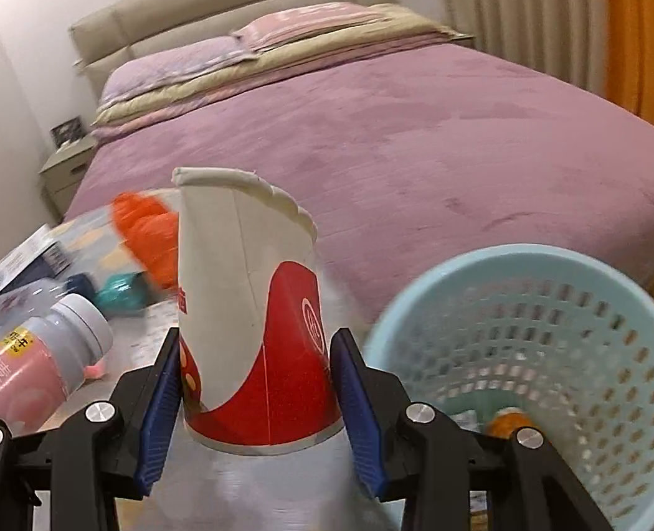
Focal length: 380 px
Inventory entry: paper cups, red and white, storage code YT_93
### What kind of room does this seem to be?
It looks like a bedroom, with a large made-up bed and a nightstand.

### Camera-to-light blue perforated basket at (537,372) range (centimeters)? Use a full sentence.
In camera coordinates, the light blue perforated basket at (537,372) has a depth of 36.8 cm.

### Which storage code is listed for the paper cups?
YT_93

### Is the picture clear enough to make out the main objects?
Yes, the scene is evenly lit and the main objects are easy to make out.

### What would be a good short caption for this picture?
Gripper holding a paper cup

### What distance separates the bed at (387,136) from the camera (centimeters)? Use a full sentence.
The bed at (387,136) lies at roughly 88.8 cm from the camera.

